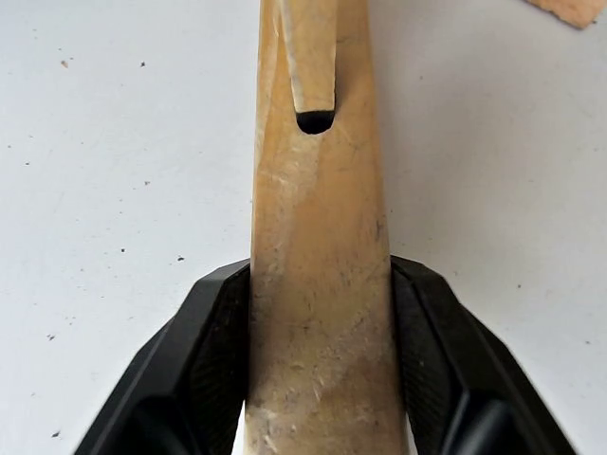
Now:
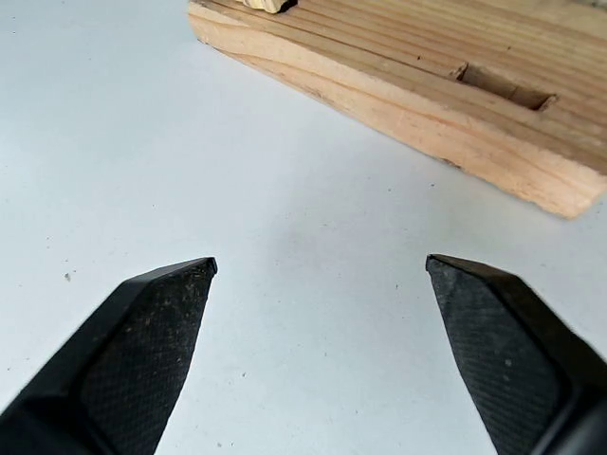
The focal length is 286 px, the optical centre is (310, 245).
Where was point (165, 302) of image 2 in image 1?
on the gripper
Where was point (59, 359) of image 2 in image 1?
on the gripper
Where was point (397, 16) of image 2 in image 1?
out of view
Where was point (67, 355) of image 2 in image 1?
on the gripper
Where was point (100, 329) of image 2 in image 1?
on the gripper
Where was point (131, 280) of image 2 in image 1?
on the gripper
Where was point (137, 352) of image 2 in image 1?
on the gripper
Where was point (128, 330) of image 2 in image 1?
on the gripper
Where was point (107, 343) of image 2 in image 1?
on the gripper
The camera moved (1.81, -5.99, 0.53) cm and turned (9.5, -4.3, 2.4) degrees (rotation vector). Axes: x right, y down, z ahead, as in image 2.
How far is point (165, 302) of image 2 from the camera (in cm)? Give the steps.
In image 1: it moves with the camera, so can't triangulate
Depth ≈ 6.9 cm
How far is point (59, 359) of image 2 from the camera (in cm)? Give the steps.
In image 1: it moves with the camera, so can't triangulate
Depth ≈ 5.1 cm
